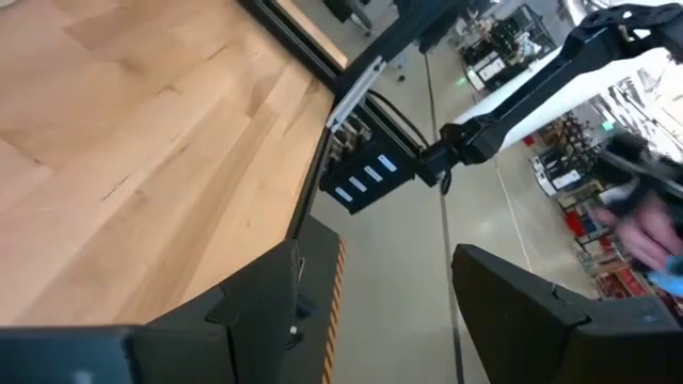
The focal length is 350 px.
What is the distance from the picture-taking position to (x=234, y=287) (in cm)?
7.3

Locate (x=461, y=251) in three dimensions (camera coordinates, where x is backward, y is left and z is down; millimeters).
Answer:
(-98, -33, 16)

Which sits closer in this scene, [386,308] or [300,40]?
[300,40]

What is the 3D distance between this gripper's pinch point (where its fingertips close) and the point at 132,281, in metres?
0.218

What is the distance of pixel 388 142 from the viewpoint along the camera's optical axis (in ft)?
2.213

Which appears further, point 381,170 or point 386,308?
point 386,308

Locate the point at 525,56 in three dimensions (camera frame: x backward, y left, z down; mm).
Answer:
(-4282, -2263, -1741)

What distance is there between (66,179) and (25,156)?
2.8 centimetres

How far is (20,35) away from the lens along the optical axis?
274 millimetres

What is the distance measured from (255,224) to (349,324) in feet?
4.496

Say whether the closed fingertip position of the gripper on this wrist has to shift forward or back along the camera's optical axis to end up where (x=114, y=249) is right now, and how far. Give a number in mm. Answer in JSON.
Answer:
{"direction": "forward", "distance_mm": 140}

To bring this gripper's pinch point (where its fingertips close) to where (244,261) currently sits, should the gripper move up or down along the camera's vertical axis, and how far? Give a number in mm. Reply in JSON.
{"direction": "down", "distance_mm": 43}

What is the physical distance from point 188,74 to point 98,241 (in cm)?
22.4

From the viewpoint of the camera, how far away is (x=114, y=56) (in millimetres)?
329

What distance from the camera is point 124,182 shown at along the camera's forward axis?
0.277 metres

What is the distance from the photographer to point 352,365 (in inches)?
58.78

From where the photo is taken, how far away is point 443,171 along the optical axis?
0.710m

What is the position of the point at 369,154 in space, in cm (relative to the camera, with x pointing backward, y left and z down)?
(-69.4, -5.1, -8.2)

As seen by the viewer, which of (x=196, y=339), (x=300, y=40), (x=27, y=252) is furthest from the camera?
(x=300, y=40)

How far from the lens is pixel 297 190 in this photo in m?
0.425

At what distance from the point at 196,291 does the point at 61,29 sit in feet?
0.858

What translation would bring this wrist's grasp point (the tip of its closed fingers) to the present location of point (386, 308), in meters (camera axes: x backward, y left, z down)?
(-1.715, -0.214, 0.582)

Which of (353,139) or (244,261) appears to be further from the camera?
(353,139)

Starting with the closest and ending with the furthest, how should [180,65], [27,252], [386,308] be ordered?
[27,252], [180,65], [386,308]

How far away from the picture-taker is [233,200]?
0.349m

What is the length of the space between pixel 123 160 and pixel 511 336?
0.312 m

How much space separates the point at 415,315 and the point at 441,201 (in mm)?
1291
